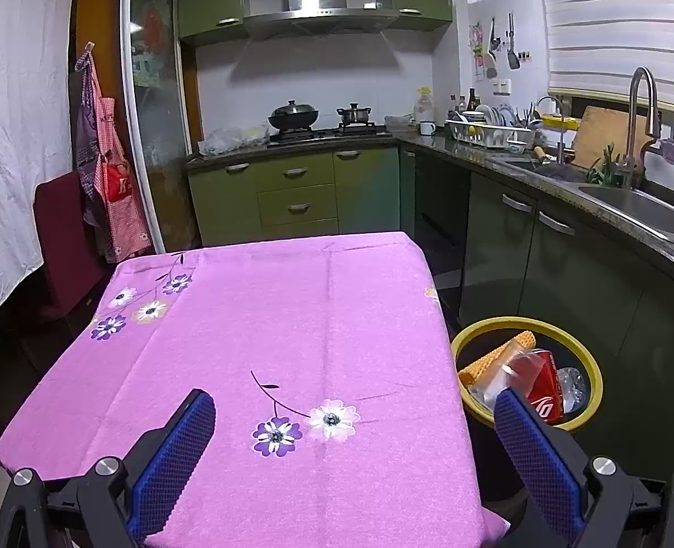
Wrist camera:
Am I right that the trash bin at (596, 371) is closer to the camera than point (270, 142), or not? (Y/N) Y
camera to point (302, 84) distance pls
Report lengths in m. Approximately 2.212 m
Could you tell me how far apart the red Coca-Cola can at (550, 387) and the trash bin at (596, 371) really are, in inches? Approximately 4.1 in
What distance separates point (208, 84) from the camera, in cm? Approximately 212.0 cm
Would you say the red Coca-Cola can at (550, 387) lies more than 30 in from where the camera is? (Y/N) N
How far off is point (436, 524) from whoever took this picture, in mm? Approximately 207 mm
